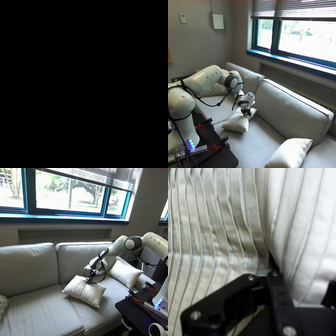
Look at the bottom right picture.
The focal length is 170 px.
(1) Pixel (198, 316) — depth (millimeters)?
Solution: 83 mm.
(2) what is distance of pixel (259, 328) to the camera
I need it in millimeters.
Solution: 80 mm.
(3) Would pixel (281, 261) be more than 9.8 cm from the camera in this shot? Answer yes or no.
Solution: Yes.
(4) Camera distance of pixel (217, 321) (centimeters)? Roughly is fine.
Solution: 9 cm.
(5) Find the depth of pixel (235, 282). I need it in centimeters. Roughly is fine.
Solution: 11 cm.
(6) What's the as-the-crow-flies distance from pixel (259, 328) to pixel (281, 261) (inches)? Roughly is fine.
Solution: 2 in.
